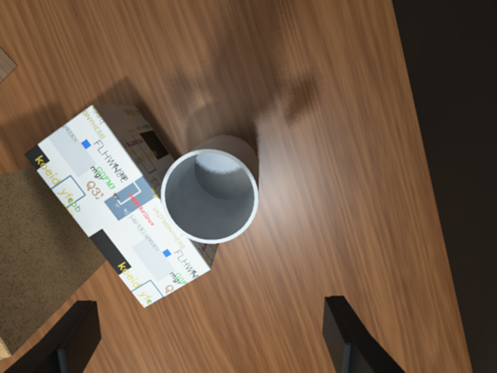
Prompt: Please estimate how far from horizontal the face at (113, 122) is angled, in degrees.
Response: 90 degrees.

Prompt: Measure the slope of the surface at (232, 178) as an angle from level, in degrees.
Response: 0 degrees.

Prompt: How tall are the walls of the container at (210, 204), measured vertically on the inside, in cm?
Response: 11.6 cm.

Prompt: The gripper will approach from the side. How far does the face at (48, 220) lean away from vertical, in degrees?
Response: 0 degrees.

